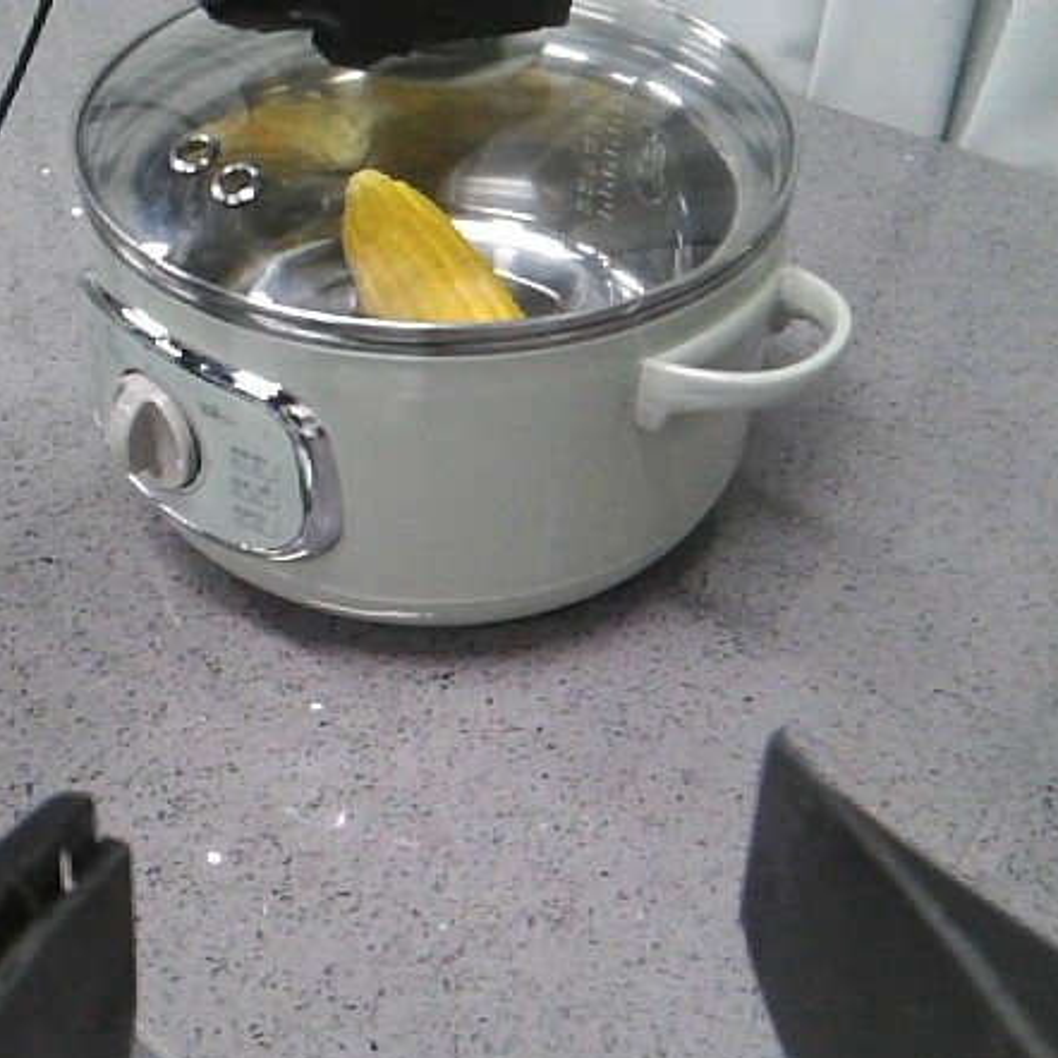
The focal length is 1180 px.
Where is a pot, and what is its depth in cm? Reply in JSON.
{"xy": [408, 472], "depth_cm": 34.6}
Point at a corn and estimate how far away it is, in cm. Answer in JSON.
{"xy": [420, 269], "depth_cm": 42.4}
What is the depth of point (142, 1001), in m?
0.333
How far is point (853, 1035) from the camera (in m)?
0.092
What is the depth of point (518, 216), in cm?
50.3
